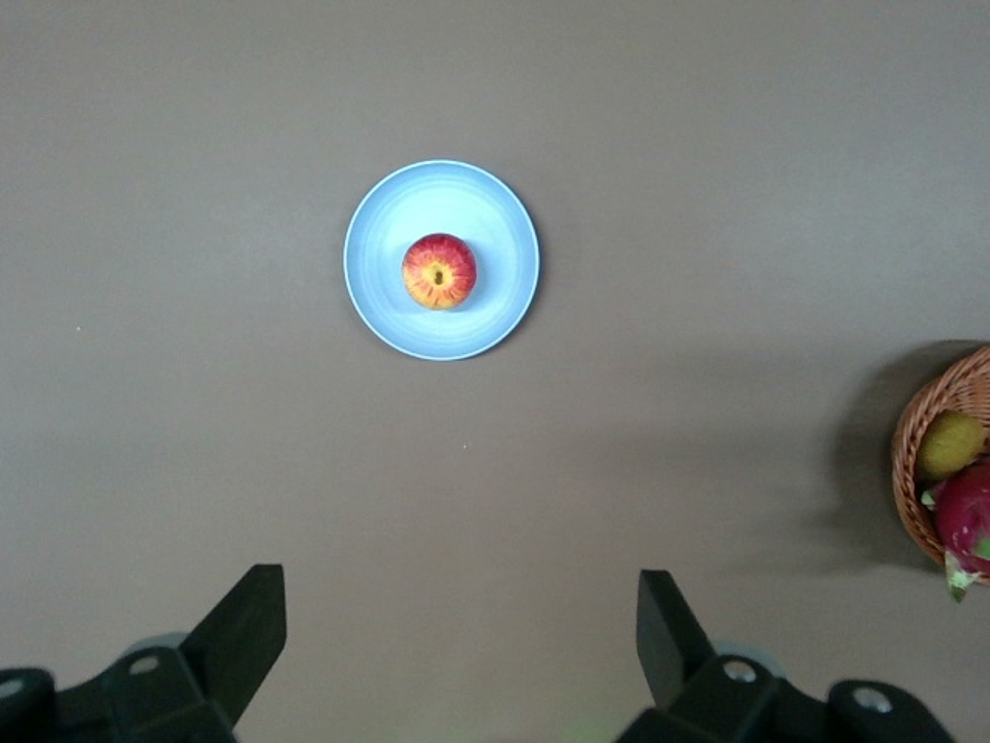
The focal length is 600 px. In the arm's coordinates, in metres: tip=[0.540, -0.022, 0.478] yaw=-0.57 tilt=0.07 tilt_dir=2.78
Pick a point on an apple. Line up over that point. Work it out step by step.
Apple: at (438, 263)
Spot straight below the gripper: (521, 390)
Gap right in the image ≈ -0.073 m
Gap up in the image ≈ 0.129 m
Image right, in the arm's axes = (cos(yaw), sin(yaw)) = (cos(-0.57), sin(-0.57)) = (0.842, -0.540)
Image up, in the arm's axes = (-sin(yaw), cos(yaw)) = (0.540, 0.842)
Move = gap right × image right + gap up × image up = -0.073 × (0.842, -0.540) + 0.129 × (0.540, 0.842) = (0.008, 0.148) m
Goal = tip + move = (0.540, -0.022) + (0.008, 0.148) = (0.548, 0.126) m
Length of the move = √(0.008² + 0.148²) = 0.148 m
Lined up to begin with (within 0.02 m)? 0.148 ≥ 0.02, so no
